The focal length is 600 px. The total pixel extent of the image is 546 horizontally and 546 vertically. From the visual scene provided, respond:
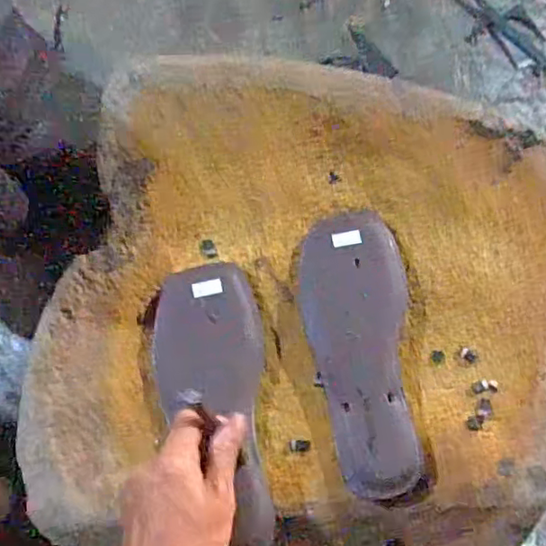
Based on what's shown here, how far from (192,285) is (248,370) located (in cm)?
8.6

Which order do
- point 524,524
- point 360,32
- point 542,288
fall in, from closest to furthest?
point 524,524 → point 542,288 → point 360,32

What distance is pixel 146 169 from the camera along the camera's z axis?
545 mm

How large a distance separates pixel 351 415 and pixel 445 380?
8.9 centimetres

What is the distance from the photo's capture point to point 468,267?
0.534 m

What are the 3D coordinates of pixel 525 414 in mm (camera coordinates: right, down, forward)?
(210, 117, 485)

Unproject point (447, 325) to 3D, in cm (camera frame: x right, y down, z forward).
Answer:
(15.3, 4.6, 52.1)

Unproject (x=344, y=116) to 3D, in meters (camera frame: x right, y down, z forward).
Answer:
(0.067, -0.145, 0.567)

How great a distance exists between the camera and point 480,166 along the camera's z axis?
21.67 inches

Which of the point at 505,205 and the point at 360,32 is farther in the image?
the point at 360,32

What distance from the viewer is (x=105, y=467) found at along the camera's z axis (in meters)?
0.472

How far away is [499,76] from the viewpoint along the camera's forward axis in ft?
2.251

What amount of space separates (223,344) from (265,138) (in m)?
0.195

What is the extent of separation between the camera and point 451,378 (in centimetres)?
50.2

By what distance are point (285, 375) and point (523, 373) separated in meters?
0.201

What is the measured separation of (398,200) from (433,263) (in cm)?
6.7

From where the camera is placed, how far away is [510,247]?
0.532 m

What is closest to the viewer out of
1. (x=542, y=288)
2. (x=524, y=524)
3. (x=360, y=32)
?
(x=524, y=524)

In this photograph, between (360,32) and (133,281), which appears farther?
(360,32)

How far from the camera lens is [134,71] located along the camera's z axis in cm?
55.9

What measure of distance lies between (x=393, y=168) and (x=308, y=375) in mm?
207

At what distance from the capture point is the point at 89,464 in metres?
0.472
